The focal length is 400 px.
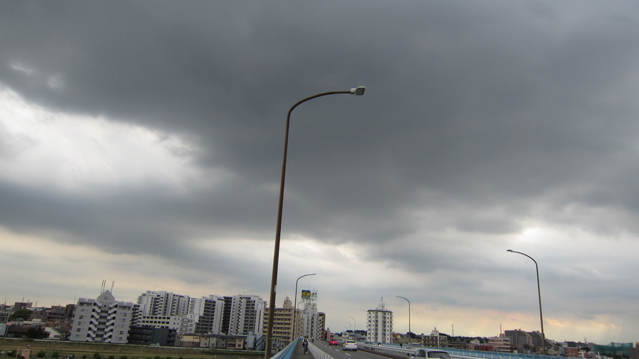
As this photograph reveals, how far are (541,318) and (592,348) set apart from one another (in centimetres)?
590

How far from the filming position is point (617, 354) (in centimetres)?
3297

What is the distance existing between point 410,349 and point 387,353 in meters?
7.39

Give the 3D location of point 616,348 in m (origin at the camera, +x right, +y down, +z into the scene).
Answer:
(24.57, 14.03, 33.31)

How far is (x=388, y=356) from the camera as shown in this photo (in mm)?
52469

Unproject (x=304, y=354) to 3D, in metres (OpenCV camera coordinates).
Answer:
(-1.99, 22.81, 52.41)

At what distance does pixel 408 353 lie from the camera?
160ft

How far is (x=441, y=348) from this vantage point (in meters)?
74.1

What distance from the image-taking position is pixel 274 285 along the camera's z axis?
583 inches

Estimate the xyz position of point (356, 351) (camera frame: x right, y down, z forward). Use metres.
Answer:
(6.24, 29.49, 68.75)

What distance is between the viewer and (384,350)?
66812mm

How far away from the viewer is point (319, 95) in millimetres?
18016

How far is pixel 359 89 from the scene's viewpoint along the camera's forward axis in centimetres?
1548

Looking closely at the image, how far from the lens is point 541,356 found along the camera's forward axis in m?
41.2
